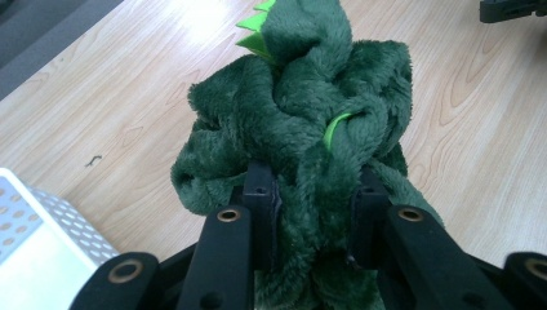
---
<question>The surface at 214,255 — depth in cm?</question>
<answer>6 centimetres</answer>
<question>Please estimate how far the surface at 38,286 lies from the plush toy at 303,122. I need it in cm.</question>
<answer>32 centimetres</answer>
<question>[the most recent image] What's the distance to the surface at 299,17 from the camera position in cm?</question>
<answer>8 centimetres</answer>
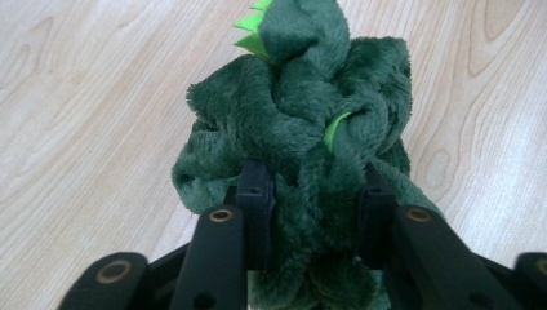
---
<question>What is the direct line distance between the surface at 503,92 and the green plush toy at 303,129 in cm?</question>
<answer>17 centimetres</answer>
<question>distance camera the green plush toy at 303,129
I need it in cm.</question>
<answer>8 centimetres</answer>
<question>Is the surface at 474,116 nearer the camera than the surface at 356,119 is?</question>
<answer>No</answer>
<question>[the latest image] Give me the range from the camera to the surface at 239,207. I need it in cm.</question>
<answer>7 centimetres</answer>
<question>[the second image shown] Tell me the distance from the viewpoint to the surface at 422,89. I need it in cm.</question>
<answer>18 centimetres</answer>
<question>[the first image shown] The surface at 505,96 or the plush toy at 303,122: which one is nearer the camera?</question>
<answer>The plush toy at 303,122</answer>
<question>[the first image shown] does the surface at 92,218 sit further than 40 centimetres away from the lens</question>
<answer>No</answer>
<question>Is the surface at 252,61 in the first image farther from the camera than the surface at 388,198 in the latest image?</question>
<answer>Yes</answer>
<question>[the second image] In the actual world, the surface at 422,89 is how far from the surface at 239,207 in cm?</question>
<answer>15 centimetres</answer>
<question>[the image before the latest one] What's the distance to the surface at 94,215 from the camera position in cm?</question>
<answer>29 centimetres</answer>
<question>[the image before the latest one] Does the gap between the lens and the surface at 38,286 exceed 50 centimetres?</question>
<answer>No</answer>
